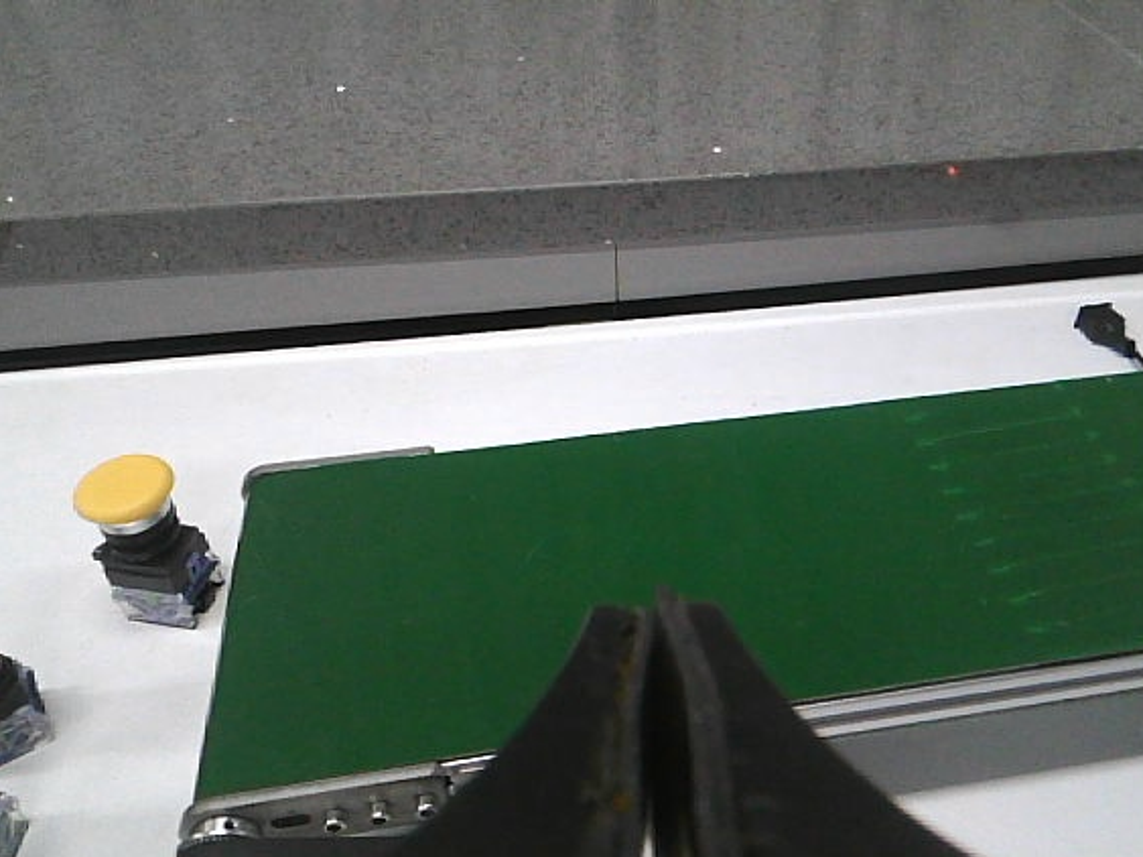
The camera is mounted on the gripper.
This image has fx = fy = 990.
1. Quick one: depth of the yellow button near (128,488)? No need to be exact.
about 409 millimeters
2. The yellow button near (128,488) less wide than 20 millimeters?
no
